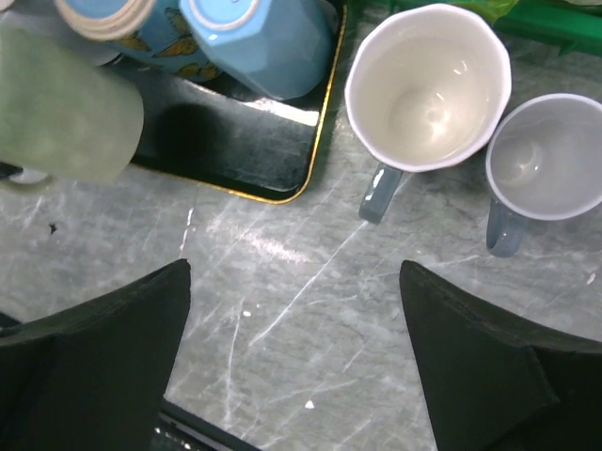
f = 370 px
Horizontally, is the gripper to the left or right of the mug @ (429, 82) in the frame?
Left
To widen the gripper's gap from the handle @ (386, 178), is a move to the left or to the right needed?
Left
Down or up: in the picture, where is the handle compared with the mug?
Down
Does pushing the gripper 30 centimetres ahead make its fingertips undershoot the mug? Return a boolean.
False
